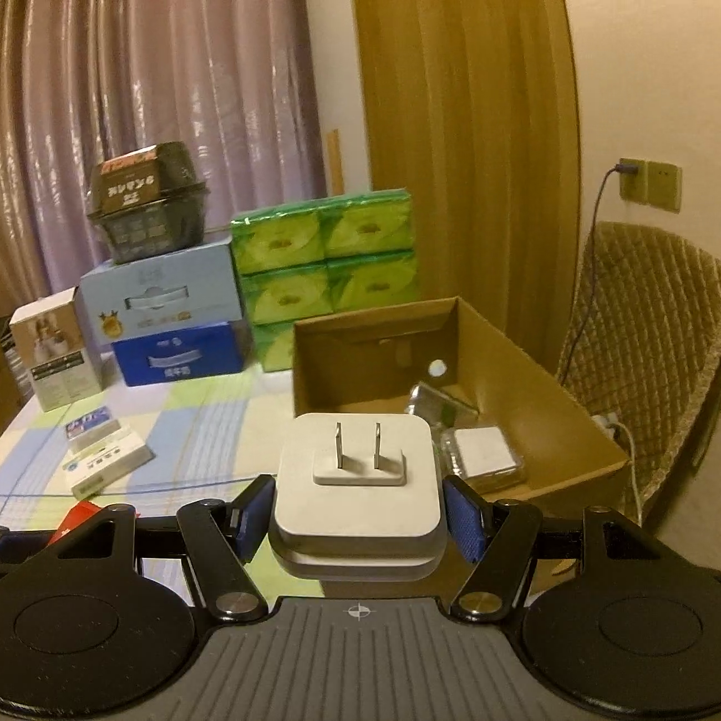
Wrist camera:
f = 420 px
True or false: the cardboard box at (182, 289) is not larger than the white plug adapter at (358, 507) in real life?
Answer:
False
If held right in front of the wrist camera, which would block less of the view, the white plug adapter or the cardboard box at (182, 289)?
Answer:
The white plug adapter
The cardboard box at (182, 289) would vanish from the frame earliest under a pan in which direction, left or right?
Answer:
Right
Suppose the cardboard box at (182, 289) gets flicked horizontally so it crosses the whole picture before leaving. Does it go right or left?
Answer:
Right
